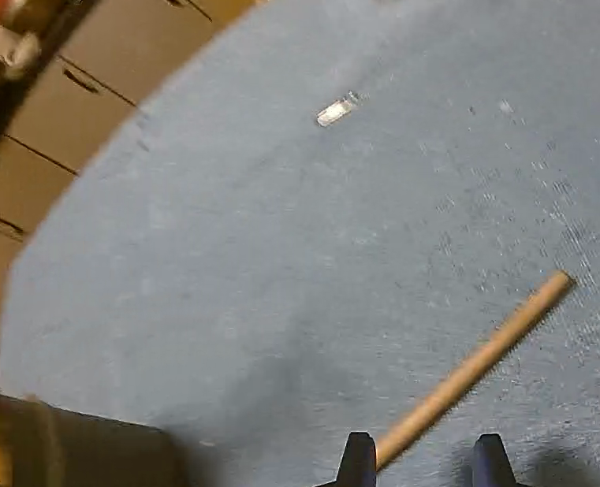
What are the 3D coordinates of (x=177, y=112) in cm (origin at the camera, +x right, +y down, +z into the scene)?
(-10.6, -11.1, 38.9)

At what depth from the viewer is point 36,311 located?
1.470 feet

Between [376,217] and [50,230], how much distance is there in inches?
17.45

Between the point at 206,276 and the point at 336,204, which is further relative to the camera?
the point at 206,276

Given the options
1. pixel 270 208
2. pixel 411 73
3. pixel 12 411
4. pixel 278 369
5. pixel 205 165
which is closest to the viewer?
pixel 12 411

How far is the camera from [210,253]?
27.2 cm

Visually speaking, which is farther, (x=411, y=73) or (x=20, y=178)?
(x=20, y=178)

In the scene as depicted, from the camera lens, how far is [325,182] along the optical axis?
23.4 centimetres

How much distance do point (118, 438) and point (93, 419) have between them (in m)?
0.016

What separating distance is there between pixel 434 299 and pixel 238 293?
107 millimetres

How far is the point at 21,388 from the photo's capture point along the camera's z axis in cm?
41.8

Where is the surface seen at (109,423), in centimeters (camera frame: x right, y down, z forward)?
(-9.6, 8.0, 20.9)

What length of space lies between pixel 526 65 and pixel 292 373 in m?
0.169

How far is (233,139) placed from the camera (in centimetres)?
30.8

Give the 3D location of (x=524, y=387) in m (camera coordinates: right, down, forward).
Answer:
(0.070, 0.045, 0.136)

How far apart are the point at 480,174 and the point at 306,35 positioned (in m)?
0.192

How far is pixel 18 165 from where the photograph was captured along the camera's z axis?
1.375 metres

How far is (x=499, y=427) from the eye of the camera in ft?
0.445

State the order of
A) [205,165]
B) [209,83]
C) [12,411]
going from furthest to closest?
[209,83]
[205,165]
[12,411]

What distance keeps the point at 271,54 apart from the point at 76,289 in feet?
0.805

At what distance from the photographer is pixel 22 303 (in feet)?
1.631

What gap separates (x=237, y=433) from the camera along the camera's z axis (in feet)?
0.677

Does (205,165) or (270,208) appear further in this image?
(205,165)
